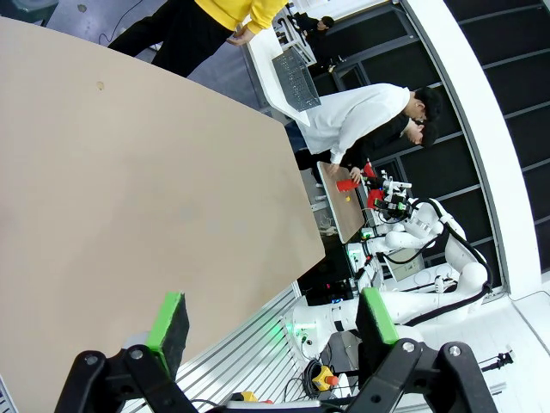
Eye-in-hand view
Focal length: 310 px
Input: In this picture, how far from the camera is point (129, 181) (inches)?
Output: 18.6 in.
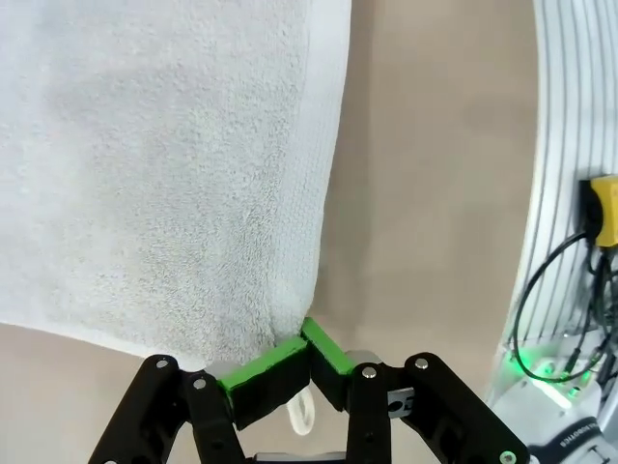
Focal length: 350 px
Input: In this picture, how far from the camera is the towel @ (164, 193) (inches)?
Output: 5.9 in.
